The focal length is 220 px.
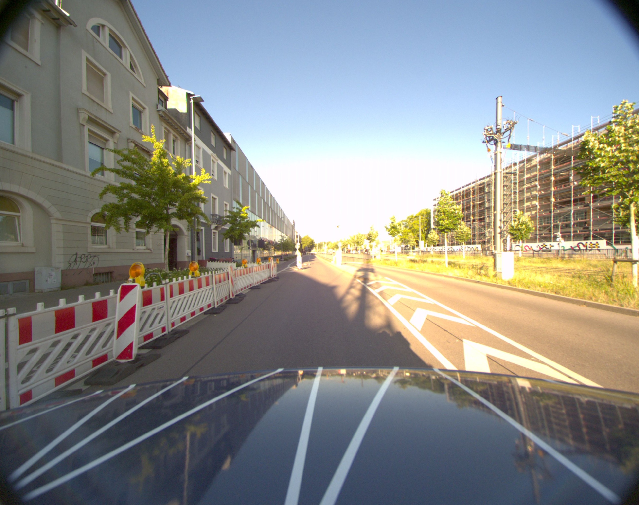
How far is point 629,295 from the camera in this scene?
20.7 ft

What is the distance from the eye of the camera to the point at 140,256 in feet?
44.1

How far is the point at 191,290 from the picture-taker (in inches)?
208

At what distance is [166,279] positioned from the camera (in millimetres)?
9887

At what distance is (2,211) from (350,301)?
1285 centimetres

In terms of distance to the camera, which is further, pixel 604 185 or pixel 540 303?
pixel 604 185

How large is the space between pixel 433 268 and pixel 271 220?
46180 millimetres

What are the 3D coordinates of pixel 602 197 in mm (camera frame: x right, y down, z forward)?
(9251, -1893, 7373)

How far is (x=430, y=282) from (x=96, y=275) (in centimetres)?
1630

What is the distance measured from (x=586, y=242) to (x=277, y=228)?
63951 millimetres

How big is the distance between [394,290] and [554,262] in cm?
2541

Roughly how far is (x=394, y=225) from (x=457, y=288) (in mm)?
17898

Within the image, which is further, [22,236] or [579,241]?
[579,241]

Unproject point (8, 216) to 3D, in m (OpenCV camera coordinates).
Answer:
(-10.97, -1.36, 7.90)

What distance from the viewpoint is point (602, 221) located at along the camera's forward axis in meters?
37.5

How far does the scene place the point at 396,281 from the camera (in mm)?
11777

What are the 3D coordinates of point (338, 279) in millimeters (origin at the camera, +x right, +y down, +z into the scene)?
(1130, 1505, 13971)

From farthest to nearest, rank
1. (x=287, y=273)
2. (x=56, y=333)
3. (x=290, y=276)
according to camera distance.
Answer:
(x=287, y=273), (x=290, y=276), (x=56, y=333)

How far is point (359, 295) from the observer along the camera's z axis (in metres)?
8.52

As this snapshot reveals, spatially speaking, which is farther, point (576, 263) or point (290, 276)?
point (576, 263)

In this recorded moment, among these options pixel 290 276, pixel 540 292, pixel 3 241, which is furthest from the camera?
pixel 290 276

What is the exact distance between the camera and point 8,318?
19.1ft

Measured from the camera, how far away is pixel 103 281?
36.8ft
